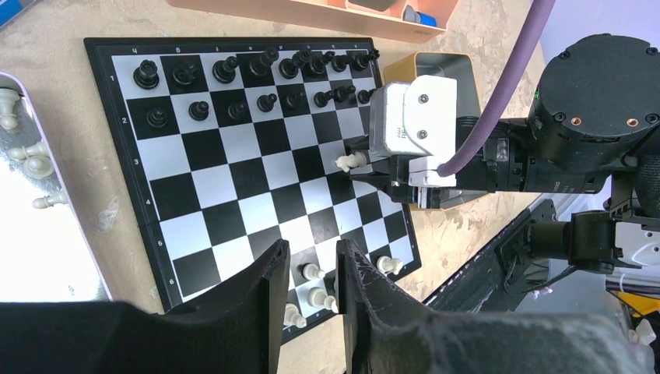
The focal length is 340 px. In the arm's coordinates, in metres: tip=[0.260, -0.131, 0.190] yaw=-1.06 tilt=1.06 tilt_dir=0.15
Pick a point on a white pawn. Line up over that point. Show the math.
White pawn: at (42, 202)
Spot straight below the gripper: (222, 238)
Offset right in the picture ≈ -0.122 m
Offset up in the picture ≈ 0.025 m
Picture right, in the arm's axes = (cos(yaw), sin(yaw)) = (cos(-1.06), sin(-1.06)) = (0.489, -0.872)
Picture up, in the arm's axes = (-sin(yaw), cos(yaw)) = (0.872, 0.489)
Move = offset right · picture right + offset up · picture up = -0.122 · (0.489, -0.872) + 0.025 · (0.872, 0.489) = (-0.038, 0.119) m
Goal = tip + move = (0.260, -0.131) + (-0.038, 0.119) = (0.222, -0.012) m
Distance to move = √((-0.038)² + 0.119²) = 0.125 m
Lined up before the move (within 0.02 m)? 0.125 ≥ 0.02, so no
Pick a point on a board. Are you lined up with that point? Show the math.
Board: at (236, 183)
Spot straight below the gripper: (222, 238)
Offset right in the picture ≈ 0.009 m
Offset up in the picture ≈ 0.047 m
Picture right, in the arm's axes = (cos(yaw), sin(yaw)) = (cos(-1.06), sin(-1.06)) = (0.489, -0.872)
Picture up, in the arm's axes = (-sin(yaw), cos(yaw)) = (0.872, 0.489)
Move = offset right · picture right + offset up · picture up = 0.009 · (0.489, -0.872) + 0.047 · (0.872, 0.489) = (0.045, 0.015) m
Goal = tip + move = (0.260, -0.131) + (0.045, 0.015) = (0.305, -0.116) m
Distance to move = √(0.045² + 0.015²) = 0.047 m
Lined up (within 0.02 m)? 0.047 ≥ 0.02, so no
